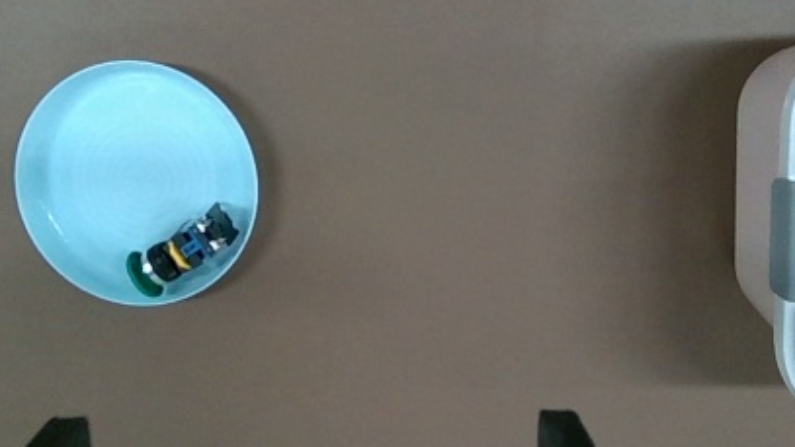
move to the blue plate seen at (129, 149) in tool frame:
0.169 meters to the left, then 0.022 meters up, then 0.407 meters forward.
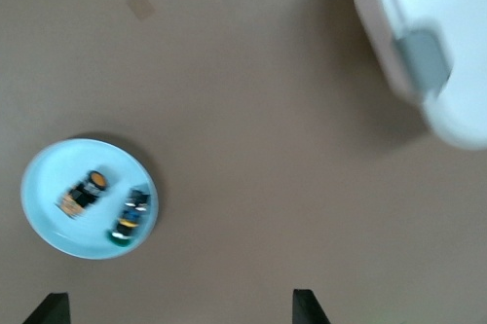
move to the blue plate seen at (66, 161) in tool frame:
0.186 meters to the left, then 0.022 meters up, then 0.361 meters forward.
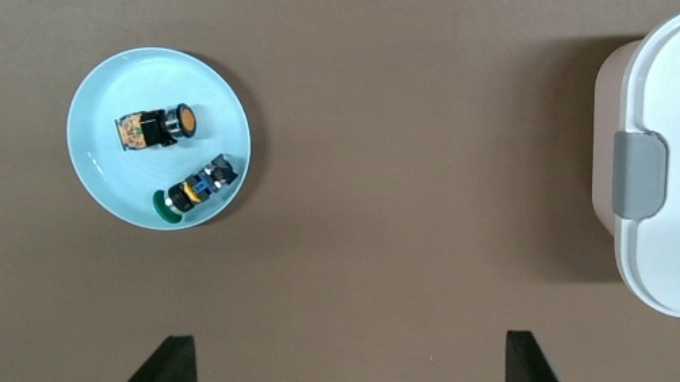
move to the blue plate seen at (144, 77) in tool frame:
0.234 meters to the left, then 0.097 meters up, then 0.369 meters forward.
